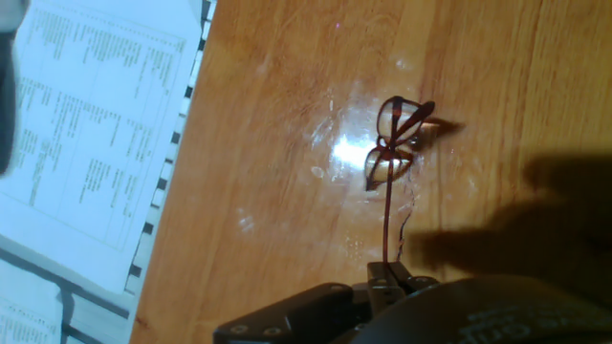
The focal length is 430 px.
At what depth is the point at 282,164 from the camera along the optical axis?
1.256ft

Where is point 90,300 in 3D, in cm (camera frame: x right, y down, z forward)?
(-22.5, 12.9, 44.1)

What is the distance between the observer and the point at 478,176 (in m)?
0.341

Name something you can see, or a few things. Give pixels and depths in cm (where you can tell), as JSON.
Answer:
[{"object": "glasses", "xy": [392, 143]}, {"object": "wooden table", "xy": [287, 220], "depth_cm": 38.3}]

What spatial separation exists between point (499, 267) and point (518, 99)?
0.130 m

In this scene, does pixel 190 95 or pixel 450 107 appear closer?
pixel 450 107

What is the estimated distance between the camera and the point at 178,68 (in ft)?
1.338

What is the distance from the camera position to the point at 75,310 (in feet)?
1.464

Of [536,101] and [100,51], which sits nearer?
[536,101]

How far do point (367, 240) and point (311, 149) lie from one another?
0.092 metres

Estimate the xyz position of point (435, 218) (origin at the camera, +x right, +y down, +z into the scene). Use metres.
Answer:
(0.100, 0.036, 0.351)

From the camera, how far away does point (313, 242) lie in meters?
0.378

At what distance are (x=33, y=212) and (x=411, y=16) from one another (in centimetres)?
42.3

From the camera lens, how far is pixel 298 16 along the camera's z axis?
37.5 cm

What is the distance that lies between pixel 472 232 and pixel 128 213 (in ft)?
1.046

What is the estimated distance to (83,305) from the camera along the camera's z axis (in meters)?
0.443

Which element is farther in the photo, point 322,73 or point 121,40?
point 121,40

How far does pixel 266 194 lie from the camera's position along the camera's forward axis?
0.388m
